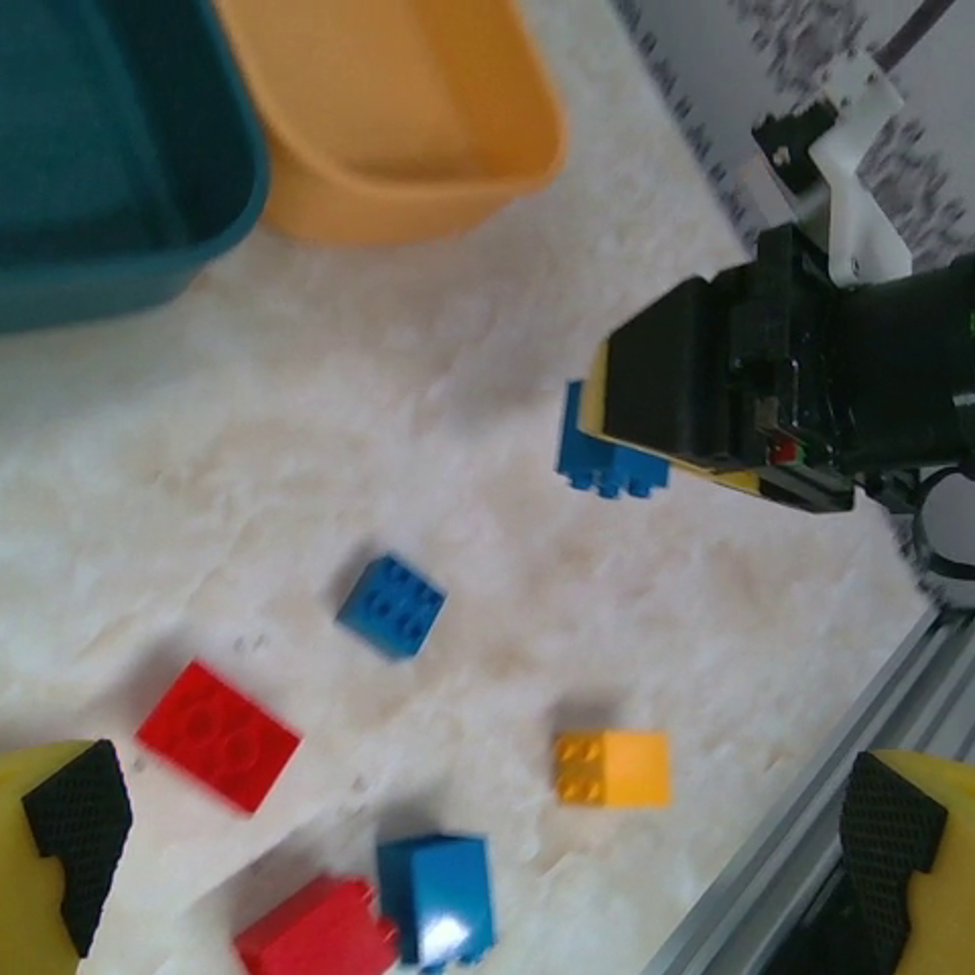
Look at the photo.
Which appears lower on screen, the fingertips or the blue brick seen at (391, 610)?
The fingertips are lower in the image.

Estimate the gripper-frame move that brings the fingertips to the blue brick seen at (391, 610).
Move the gripper 3.6cm left, 10.7cm down and 19.3cm forward.

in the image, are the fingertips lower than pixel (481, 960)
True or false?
False.

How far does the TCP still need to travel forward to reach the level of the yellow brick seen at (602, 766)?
That'd be 18.5cm.

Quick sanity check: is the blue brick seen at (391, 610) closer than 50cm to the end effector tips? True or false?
True.

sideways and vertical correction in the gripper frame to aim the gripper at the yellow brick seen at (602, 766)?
The gripper should go 5.0cm right and 18.0cm down.

